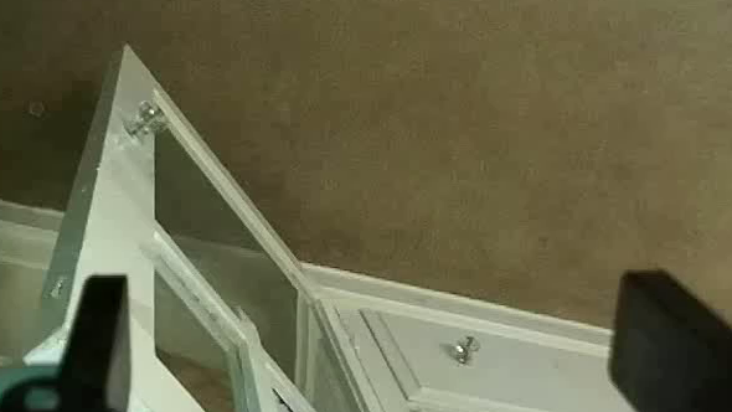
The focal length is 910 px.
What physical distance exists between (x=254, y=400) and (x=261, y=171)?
2.435ft

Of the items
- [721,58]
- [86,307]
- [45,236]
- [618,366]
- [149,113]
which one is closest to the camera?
[86,307]

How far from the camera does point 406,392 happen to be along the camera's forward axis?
107.2 cm

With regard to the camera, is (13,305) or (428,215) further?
(428,215)

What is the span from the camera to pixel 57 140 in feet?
3.945

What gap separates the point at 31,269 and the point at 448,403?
55.1cm

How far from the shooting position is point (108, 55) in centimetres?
117.2

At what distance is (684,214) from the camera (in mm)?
1417

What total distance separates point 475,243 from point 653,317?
1223 mm

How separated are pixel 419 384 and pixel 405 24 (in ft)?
1.549

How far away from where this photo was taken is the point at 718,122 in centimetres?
137.4

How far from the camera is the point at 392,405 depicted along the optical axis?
1.039 m

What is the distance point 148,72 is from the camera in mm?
1102

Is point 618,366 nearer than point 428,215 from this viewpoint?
Yes

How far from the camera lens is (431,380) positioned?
44.13 inches

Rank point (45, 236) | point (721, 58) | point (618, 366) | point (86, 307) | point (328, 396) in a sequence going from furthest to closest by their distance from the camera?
1. point (721, 58)
2. point (45, 236)
3. point (328, 396)
4. point (618, 366)
5. point (86, 307)

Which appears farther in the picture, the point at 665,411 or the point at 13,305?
the point at 13,305

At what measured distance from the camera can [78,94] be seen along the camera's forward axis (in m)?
1.184

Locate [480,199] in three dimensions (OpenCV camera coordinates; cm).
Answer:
(15.9, -1.0, 135.0)

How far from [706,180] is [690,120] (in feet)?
0.317

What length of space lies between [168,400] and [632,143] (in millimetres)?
1074

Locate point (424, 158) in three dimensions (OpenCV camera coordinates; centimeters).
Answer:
(7.9, -6.7, 131.1)

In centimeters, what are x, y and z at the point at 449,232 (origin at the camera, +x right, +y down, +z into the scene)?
(11.6, 3.8, 136.0)
